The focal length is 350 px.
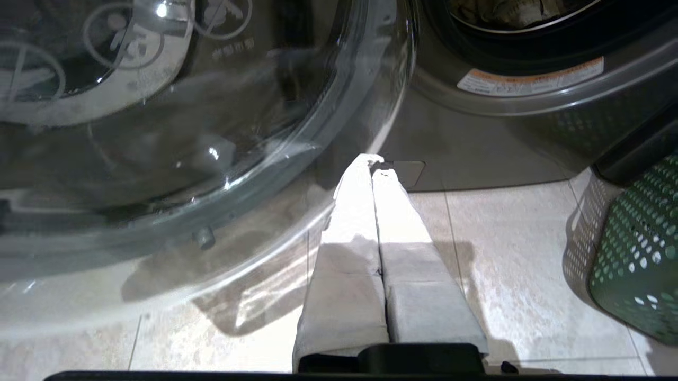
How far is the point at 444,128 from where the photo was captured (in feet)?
2.023

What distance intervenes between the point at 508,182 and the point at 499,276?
228mm

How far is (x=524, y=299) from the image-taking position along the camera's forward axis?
0.729 meters

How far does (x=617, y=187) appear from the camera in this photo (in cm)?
85.1

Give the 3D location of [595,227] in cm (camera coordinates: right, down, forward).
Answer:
(61.7, 7.8, 80.7)

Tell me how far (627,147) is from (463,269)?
0.471 m

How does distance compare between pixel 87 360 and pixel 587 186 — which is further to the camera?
pixel 587 186

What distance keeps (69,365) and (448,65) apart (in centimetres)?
87.9

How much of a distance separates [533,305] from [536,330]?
0.170 ft

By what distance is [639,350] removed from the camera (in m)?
0.686

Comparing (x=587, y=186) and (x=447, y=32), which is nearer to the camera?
(x=447, y=32)

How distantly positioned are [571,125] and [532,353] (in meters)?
0.455

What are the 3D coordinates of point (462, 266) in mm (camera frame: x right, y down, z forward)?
(278, 159, 760)

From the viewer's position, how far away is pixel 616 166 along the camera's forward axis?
81.2 cm

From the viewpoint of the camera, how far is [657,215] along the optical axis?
607mm

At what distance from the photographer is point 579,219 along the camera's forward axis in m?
0.823

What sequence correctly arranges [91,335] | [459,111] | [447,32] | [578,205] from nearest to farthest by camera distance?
[447,32] → [459,111] → [91,335] → [578,205]

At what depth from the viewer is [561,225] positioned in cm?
81.6

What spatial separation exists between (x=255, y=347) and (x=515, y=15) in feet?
2.527

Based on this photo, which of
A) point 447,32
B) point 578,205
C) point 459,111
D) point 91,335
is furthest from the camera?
point 578,205

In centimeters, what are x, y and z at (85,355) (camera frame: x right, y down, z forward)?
(-49.3, 31.2, 66.1)

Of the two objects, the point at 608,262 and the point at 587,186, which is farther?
the point at 587,186

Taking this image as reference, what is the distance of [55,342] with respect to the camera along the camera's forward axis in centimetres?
67.4
